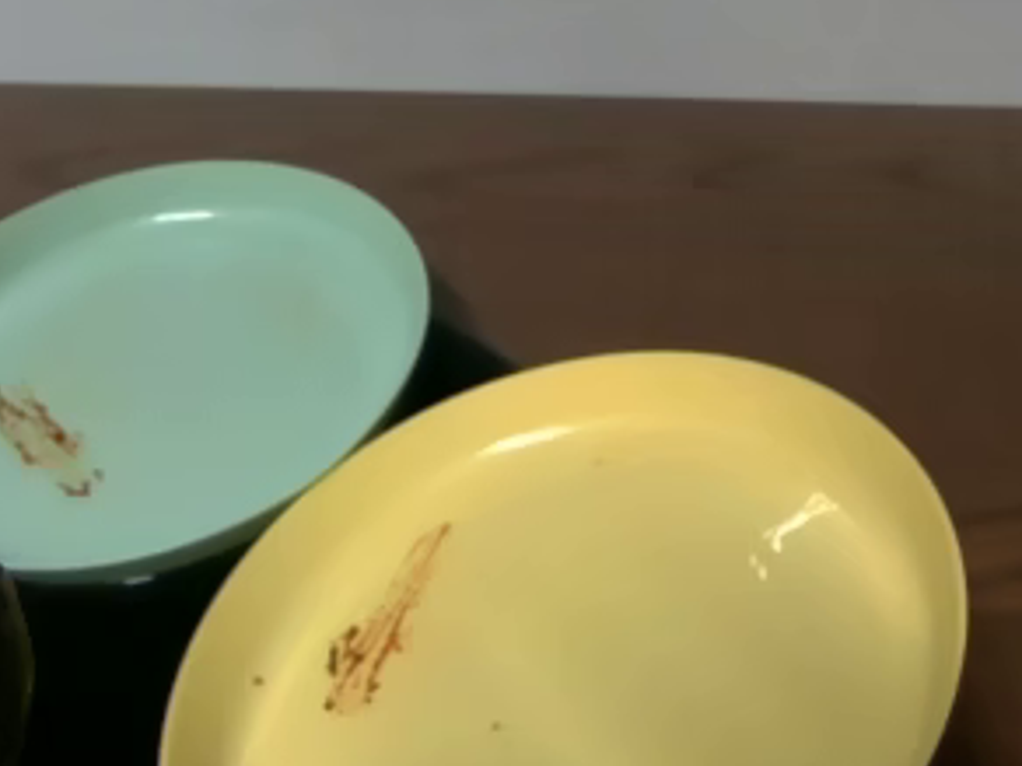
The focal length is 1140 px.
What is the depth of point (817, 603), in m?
0.281
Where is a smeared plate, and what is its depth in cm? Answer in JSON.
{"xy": [141, 362], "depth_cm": 40.0}
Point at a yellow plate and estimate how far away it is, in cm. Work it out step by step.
Position in the image: (575, 655)
Endpoints: (204, 620), (964, 620)
Size in the image = 964 − 204 = 760 px
True size ≈ 18.4 cm
Distance = focal length × true size ÷ size in the image = 1140 × 18.4 ÷ 760 = 27.6 cm
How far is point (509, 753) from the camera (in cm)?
25.4
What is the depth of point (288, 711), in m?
0.274
